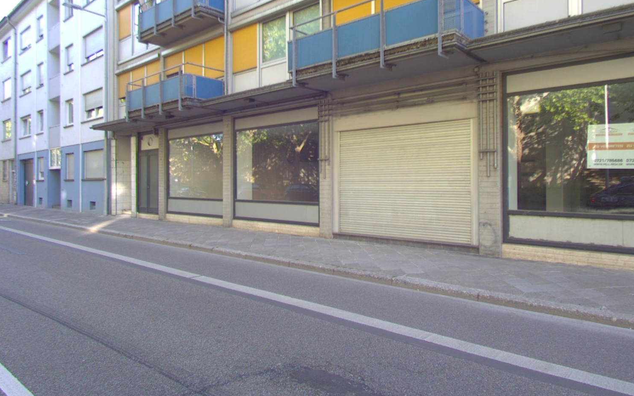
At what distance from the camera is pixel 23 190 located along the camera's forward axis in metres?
28.6

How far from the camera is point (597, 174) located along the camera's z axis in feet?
58.8

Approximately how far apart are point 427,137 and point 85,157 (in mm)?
18299

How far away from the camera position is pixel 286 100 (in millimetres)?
11352

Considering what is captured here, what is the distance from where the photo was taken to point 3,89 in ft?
102

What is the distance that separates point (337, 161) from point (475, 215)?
11.7ft

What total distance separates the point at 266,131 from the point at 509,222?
7.61 metres

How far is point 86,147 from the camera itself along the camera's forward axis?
20.4 metres

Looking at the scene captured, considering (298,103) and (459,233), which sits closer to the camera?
(459,233)

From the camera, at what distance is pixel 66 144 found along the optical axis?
2217 centimetres

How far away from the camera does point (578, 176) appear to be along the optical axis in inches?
538

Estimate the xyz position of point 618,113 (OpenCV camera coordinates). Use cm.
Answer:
(889, -242, 1250)

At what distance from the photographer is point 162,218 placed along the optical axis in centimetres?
1575

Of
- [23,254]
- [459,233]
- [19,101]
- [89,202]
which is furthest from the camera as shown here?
[19,101]

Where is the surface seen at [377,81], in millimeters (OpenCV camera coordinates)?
(1345, -2519, 9300)

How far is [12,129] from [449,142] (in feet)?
104

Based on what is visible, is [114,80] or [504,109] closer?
[504,109]

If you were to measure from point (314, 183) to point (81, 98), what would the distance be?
12.3m

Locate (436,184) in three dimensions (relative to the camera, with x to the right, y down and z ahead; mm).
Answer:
(2447, -273, 8756)

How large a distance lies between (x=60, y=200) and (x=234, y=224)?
49.3 feet

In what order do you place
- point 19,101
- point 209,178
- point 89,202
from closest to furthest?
point 209,178 → point 89,202 → point 19,101

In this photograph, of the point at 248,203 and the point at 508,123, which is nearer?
the point at 508,123

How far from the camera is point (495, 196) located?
7898 mm
